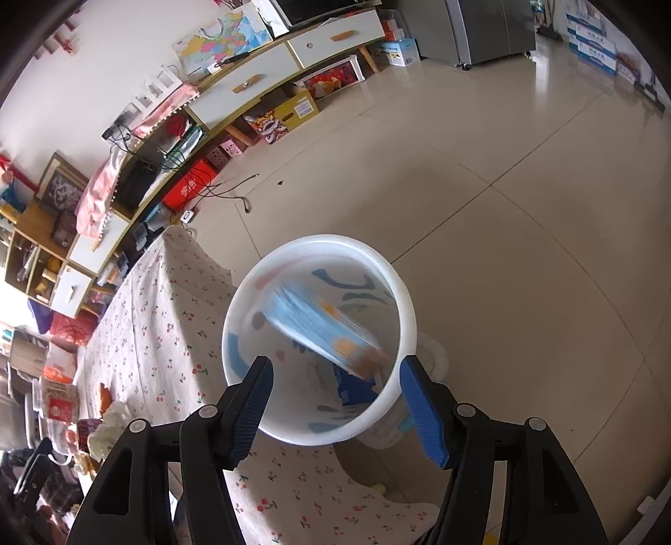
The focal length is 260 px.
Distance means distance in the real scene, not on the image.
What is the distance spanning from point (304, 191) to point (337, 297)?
1.675ft

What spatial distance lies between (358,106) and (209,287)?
3.044 ft

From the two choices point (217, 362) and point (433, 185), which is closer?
point (217, 362)

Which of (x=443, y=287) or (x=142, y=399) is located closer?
(x=142, y=399)

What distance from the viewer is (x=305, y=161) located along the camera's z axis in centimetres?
79.7

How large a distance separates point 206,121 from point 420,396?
1146 mm

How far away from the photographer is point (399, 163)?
0.646 meters

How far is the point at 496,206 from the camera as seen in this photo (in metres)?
0.498

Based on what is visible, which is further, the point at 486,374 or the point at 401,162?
the point at 401,162

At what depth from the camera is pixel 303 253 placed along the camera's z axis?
0.256m

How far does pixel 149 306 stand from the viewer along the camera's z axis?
0.308m

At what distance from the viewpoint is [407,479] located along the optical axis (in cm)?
37.6

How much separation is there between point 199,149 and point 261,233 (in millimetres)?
644

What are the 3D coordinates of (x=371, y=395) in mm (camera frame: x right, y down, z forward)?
(47, 139, 338)

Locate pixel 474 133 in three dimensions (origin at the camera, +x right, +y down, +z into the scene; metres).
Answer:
(0.421, -0.496, 0.597)

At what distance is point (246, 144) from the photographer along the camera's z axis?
0.977 m

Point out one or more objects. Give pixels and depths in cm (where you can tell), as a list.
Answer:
- white bin [394,277]: 19.5 cm
- blue carton [323,331]

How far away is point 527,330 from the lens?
39.1cm
